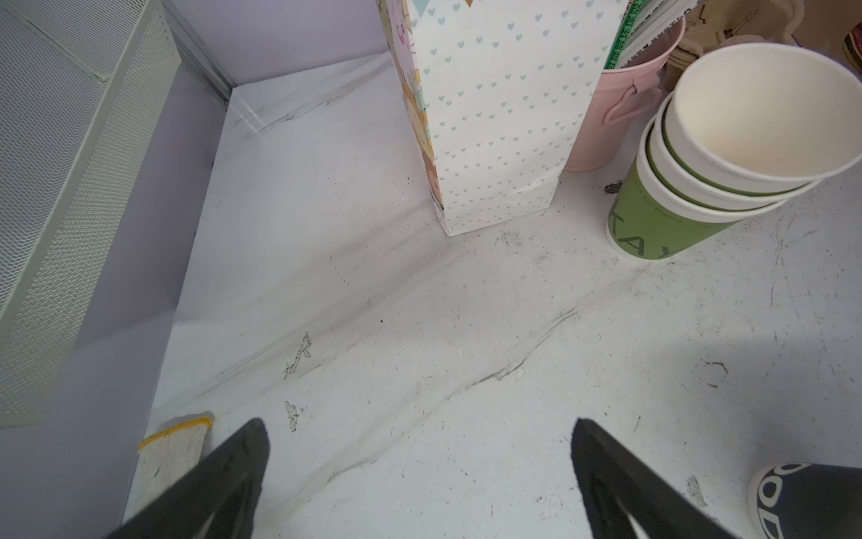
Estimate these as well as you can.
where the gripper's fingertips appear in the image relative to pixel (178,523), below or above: above
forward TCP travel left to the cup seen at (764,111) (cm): 14.2
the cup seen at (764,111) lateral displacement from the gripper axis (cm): 21.3 to the right
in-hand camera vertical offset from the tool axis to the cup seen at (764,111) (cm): 8.4 up
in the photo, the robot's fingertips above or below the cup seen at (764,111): below
